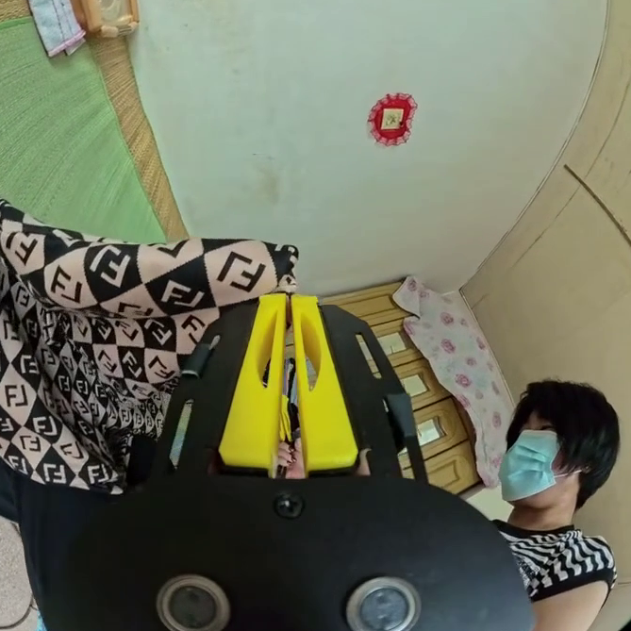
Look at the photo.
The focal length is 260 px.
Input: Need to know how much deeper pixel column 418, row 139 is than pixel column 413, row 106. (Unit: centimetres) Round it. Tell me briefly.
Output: 17 centimeters behind.
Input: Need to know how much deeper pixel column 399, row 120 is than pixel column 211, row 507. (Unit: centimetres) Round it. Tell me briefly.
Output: 100 centimeters behind.
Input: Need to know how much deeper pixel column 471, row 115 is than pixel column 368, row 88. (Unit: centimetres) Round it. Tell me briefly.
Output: 16 centimeters behind.
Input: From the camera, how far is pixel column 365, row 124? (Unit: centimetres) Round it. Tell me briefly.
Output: Somewhere near 104 centimeters.
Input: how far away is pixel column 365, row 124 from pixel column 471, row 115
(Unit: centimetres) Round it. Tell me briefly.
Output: ~64 centimeters
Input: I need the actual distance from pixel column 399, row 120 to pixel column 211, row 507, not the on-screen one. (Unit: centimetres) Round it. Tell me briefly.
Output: ~147 centimeters
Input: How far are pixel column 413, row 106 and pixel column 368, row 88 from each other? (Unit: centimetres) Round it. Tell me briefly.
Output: It comes to 26 centimeters.
